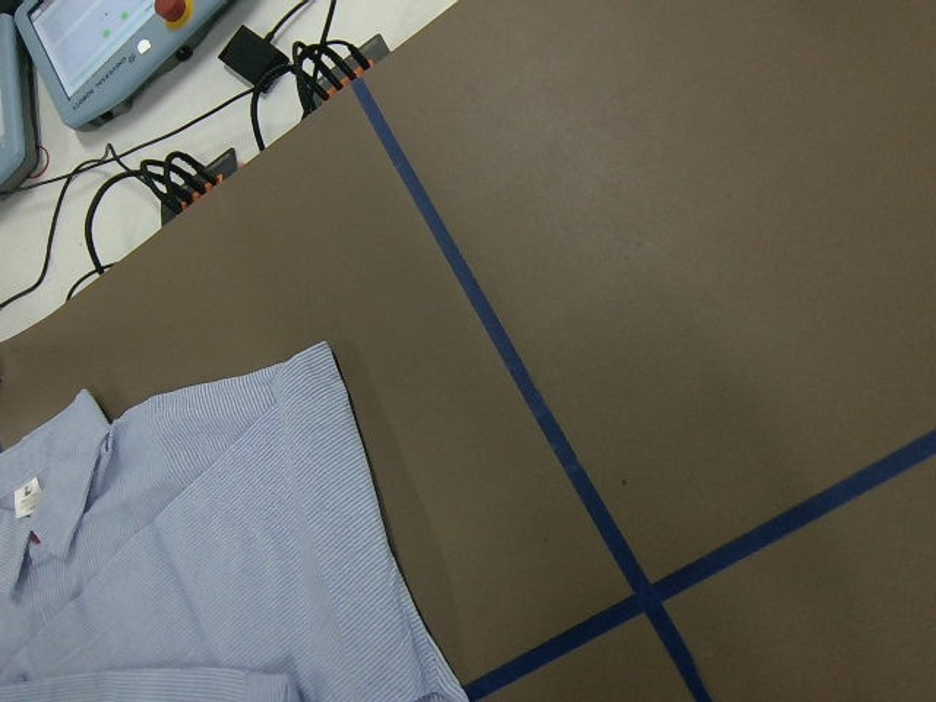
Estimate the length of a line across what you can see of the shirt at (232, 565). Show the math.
Real size ≈ 18.6 cm
Opposite edges: (232, 380), (232, 669)
Size in the image = 669 - 380 = 289 px
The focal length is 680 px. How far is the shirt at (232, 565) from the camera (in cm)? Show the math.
Distance from the camera = focal length × real size / size in the image = 680 × 18.6 / 289 = 43.8 cm
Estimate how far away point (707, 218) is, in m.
0.390
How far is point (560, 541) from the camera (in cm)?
37.9
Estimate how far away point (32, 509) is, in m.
0.509
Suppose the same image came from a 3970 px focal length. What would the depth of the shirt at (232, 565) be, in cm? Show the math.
Distance from the camera = focal length × real size / size in the image = 3970 × 18.6 / 289 = 255.5 cm
